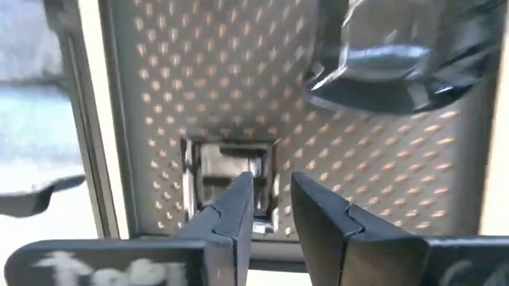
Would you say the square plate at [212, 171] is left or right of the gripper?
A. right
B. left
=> B
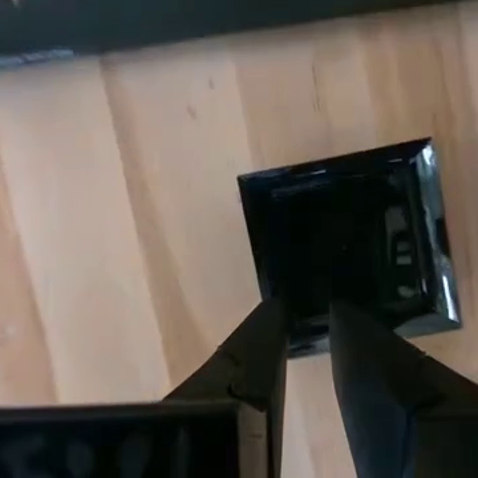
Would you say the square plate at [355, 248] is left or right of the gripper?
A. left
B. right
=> B
